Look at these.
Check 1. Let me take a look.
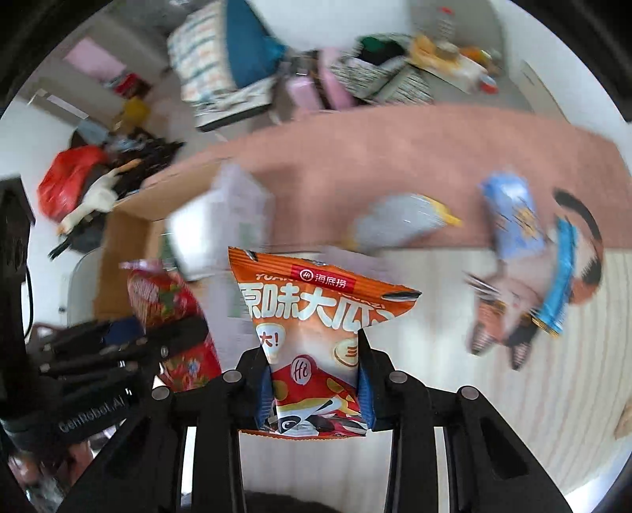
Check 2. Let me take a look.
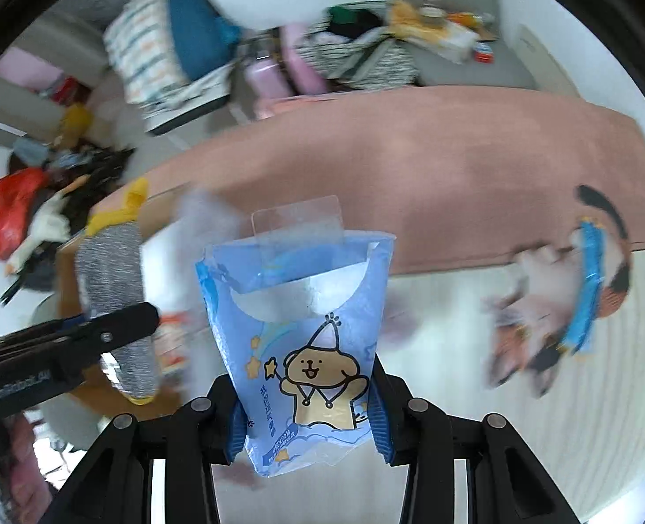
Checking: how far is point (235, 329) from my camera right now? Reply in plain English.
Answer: Looking through the camera, point (235, 329) is about 0.083 m away.
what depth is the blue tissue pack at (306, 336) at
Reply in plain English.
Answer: The z-distance from the camera to the blue tissue pack at (306, 336) is 0.090 m.
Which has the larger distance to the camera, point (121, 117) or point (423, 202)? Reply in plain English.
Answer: Comparing point (121, 117) with point (423, 202), the object at greater depth is point (121, 117).
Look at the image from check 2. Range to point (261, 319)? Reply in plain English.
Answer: Looking through the camera, point (261, 319) is about 0.086 m away.
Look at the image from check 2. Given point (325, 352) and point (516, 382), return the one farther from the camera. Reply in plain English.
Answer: Between point (516, 382) and point (325, 352), the one that lies farther from the camera is point (516, 382).
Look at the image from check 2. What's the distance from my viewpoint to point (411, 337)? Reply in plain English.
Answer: The camera depth at point (411, 337) is 0.260 m.
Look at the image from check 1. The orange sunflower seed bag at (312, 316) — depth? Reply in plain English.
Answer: Looking through the camera, the orange sunflower seed bag at (312, 316) is about 0.095 m away.
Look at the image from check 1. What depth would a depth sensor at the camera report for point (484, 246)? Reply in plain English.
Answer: Relative to the camera, point (484, 246) sits at a depth of 0.239 m.
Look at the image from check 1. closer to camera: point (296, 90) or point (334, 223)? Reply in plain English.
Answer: In the comparison between point (296, 90) and point (334, 223), the closer to the camera is point (334, 223).
